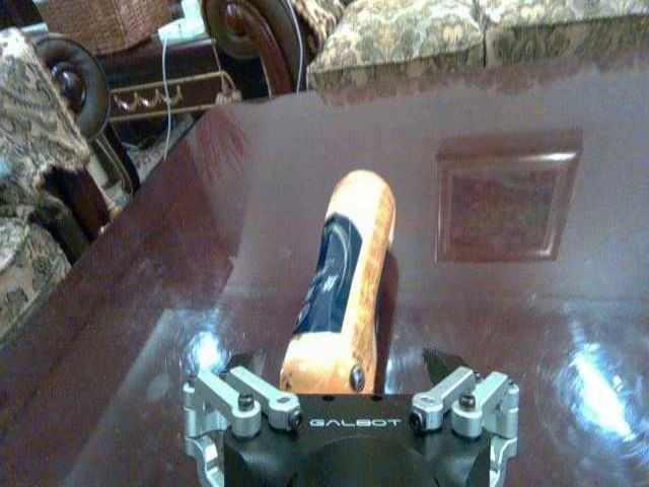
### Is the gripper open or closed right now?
It is open.

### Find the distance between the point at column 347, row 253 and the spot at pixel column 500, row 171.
22.6 centimetres.

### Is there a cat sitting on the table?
No, there is no cat on the table.

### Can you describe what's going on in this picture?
A rounded, elongated orange and cream object with a dark panel lies on a glossy reddish-brown table, just ahead of a black and silver robot gripper. Behind the table there is patterned upholstered seating with dark carved wood, and a white cable hangs near a wooden piece of furniture. Bright lights reflect off the tabletop.

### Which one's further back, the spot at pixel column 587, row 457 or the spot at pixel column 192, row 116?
The spot at pixel column 192, row 116.

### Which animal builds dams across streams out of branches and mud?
Beavers build dams across streams out of branches and mud.

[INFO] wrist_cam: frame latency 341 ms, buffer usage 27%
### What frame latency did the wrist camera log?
The logged frame latency was 341 ms.

